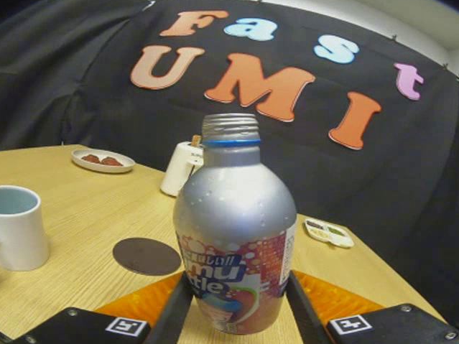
Input: If you measured from the camera, would the dark brown round coaster or the bottle be closer?
Output: The bottle.
Input: the bottle how wide
Give it in centimeters.
Output: About 6.3 cm.
Input: what depth is the white cup seen at [185, 161] at
Give it in centimeters.
Output: About 62.5 cm.
